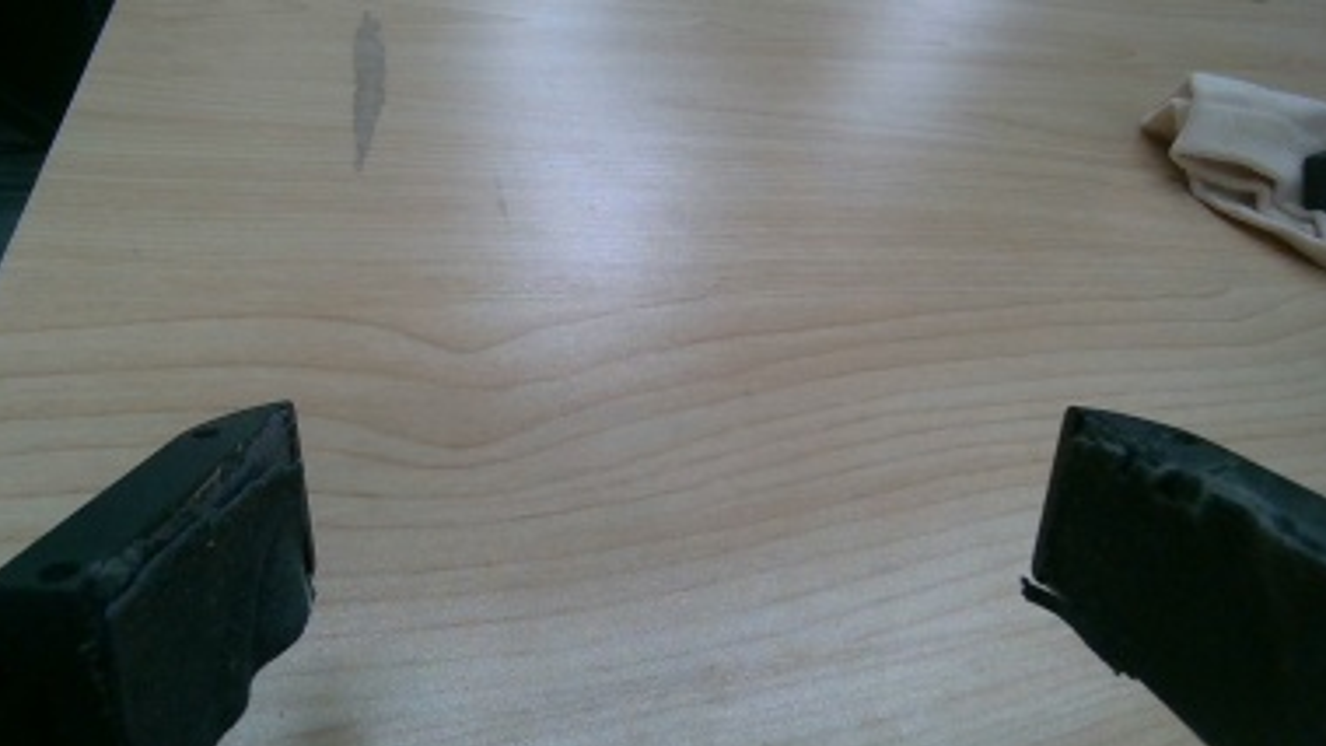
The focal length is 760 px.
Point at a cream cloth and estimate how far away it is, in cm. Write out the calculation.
Position in the image: (1240, 131)
Edge pixels: (1229, 217), (1292, 95)
Size in the image = √((1292 − 1229)² + (217 − 95)²) = 137 px
Real size ≈ 4.2 cm
Depth = focal length × real size / size in the image = 760 × 4.2 / 137 = 23.3 cm
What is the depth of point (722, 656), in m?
0.123
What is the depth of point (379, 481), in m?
0.134
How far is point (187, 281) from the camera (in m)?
0.157
